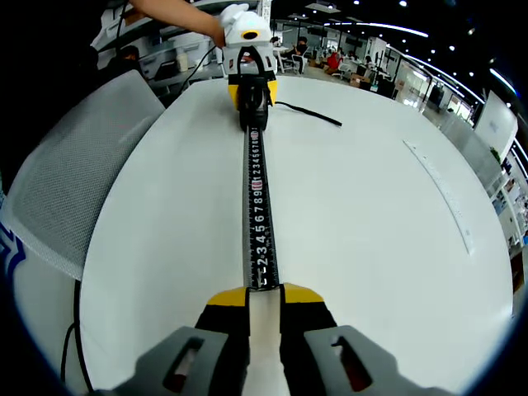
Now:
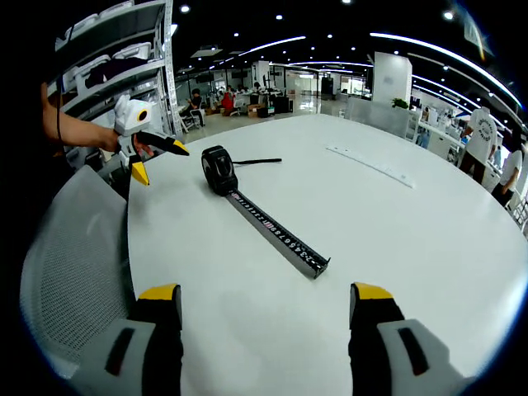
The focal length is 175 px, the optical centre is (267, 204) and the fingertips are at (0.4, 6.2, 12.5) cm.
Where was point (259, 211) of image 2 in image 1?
[262, 162]
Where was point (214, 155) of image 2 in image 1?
[249, 81]
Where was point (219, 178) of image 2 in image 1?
[245, 108]
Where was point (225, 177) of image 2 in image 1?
[252, 110]
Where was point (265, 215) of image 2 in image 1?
[263, 170]
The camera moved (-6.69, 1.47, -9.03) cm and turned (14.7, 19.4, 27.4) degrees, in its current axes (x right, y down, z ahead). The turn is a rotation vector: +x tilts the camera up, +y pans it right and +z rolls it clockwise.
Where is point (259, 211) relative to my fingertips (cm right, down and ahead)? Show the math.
Same point in image 1: (262, 162)
Lens distortion: small
Without the rotation = (262, 162) rotated by (-14.7, -19.4, -27.4) degrees = (193, 227)
Shift in x = 193 - 259 = -66 px
Pixels from centre = 193 - 267 = -74 px
Depth = (focal length * move right - pixels from centre * move ahead) / shift = (175 * (-6.69) - (-74) * (-9.03)) / (-66) = (-1170.75 - 668.22) / (-66) = -1838.97 / (-66) = 27.9 cm
Right of the camera = (x - centre x) * depth / focal length = (259 - 267) * 27.9 / 175 = -1.3 cm
Down from the camera = (y - centre y) * depth / focal length = (211 - 204) * 27.9 / 175 = 1.1 cm
From the fingertips = (right, down, depth) - fingertips = (-1.3, 1.1, 27.9) - (0.4, 6.2, 12.5) = (-1.7, -5.1, 15.4) cm
If I closed now, would that point be between the fingertips? no
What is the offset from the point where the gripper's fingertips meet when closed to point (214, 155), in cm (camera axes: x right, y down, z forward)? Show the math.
Same point in image 1: (249, 81)
Lens distortion: too large to triangulate
Depth by eye ~ 30.7 cm
Right of the camera ~ -9.8 cm
Down from the camera ~ -9.1 cm
From the fingertips = (right, down, depth) - fingertips = (-9.8, -9.1, 30.7) - (0.4, 6.2, 12.5) = (-10.2, -15.3, 18.2) cm
If I closed now, would that point be between the fingertips? no
